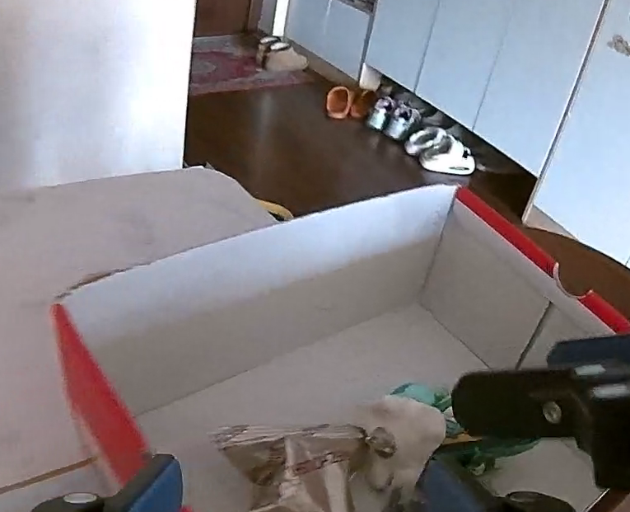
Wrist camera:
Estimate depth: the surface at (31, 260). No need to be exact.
44 cm
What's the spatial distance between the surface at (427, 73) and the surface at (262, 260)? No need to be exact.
214 cm
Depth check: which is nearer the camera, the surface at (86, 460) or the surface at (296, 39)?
the surface at (86, 460)
